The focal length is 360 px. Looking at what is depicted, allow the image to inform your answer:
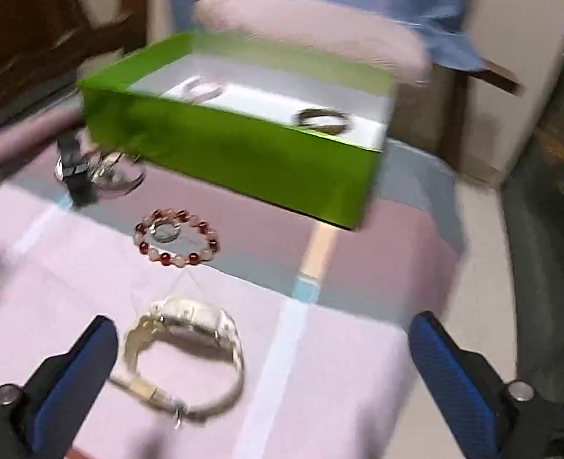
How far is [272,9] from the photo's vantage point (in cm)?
51.0

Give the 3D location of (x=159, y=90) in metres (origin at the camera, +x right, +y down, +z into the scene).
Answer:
(-0.151, -0.172, 0.405)

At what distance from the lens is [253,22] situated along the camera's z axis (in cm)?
45.5

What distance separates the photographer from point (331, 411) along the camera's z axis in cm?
17.7

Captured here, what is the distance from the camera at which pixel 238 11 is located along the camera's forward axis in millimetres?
479

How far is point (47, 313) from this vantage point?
0.190m

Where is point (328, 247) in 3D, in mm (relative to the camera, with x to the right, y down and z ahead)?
(34, 13, 265)

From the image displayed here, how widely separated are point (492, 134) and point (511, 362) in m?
0.765

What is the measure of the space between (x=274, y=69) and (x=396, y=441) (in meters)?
0.632

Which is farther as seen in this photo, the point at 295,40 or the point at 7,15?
the point at 295,40

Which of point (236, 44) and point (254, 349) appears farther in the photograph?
point (236, 44)

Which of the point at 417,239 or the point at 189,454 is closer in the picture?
the point at 189,454

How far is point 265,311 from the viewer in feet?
0.721

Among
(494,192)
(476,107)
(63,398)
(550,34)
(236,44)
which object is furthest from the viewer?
(494,192)

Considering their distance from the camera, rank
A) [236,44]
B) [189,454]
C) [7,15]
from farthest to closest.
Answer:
[236,44] > [7,15] > [189,454]

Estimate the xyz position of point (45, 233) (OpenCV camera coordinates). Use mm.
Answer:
(-181, 4, 234)

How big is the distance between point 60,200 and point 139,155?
0.085 metres

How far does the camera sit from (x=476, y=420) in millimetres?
67

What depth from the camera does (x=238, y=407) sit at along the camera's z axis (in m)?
0.174

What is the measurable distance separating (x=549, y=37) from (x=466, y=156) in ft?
1.764

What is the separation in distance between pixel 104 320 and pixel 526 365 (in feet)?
2.883

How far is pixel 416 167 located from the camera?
0.357 m
